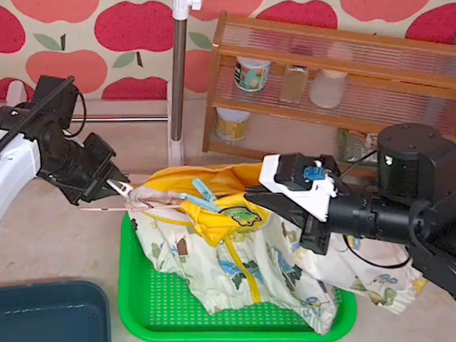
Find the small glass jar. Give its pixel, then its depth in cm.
(294, 75), 97.0 cm
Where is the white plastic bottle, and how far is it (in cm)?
(326, 86), 100.4 cm
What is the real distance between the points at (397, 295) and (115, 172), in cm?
42.3
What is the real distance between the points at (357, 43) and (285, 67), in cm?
13.4
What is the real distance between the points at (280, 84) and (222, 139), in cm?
19.8
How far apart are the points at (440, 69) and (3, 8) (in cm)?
98.2
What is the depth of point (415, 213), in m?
0.487
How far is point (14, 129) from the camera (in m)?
0.623
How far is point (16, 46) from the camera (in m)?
1.157
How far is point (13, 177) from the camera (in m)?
0.586
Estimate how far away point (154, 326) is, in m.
0.896
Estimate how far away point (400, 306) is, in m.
0.695
